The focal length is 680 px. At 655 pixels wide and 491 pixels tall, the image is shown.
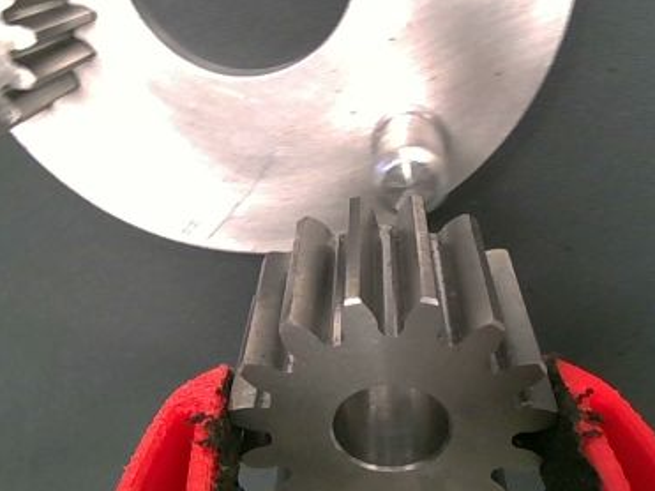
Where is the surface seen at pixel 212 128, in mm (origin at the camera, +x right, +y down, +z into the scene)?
(-26, -26, 152)

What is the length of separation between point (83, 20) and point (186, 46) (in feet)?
0.074

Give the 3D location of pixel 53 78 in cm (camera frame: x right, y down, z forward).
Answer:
(-5.4, -3.3, 13.3)

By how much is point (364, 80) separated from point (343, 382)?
0.079 m

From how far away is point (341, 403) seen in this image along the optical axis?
0.086 meters

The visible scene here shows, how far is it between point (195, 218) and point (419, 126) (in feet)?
0.189

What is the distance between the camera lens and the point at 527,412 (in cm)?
8.6

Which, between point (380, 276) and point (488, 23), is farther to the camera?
point (488, 23)

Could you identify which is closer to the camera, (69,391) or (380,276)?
(380,276)

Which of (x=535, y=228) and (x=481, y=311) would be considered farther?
(x=535, y=228)

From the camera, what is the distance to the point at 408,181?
13.8cm

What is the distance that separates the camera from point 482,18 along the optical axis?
0.136 meters

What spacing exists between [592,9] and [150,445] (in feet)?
0.393

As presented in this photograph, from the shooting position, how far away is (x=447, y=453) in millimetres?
90

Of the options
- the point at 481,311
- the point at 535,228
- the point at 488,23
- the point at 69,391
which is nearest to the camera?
the point at 481,311

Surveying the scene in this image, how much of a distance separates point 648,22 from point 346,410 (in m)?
0.104

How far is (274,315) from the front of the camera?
9.2cm

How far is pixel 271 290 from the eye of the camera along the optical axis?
9.6cm

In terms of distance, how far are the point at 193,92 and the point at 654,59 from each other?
99mm

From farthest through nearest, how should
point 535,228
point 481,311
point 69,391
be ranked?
point 69,391, point 535,228, point 481,311

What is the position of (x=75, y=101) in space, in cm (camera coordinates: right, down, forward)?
(-5.7, -3.2, 15.2)

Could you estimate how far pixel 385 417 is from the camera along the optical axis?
0.097m

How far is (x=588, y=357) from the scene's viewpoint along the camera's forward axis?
0.177m
